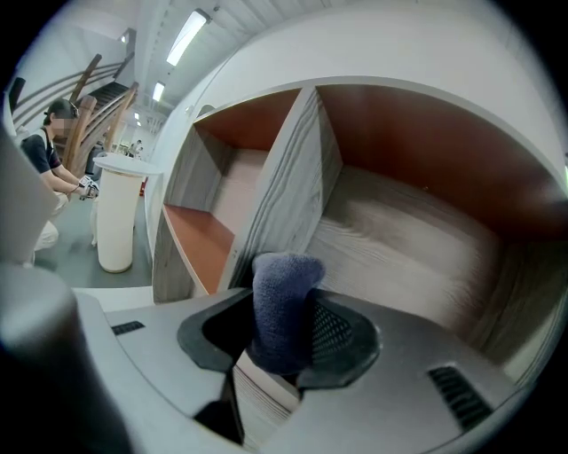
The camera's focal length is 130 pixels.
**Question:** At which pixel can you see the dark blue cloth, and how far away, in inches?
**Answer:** 282,302, 3.0 inches

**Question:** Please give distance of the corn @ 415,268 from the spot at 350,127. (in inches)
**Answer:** no corn in view

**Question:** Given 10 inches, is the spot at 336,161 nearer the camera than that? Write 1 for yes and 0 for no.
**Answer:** 1

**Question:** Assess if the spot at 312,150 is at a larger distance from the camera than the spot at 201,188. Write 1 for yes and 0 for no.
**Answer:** 0

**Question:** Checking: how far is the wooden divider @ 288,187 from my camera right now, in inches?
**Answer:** 4.2 inches

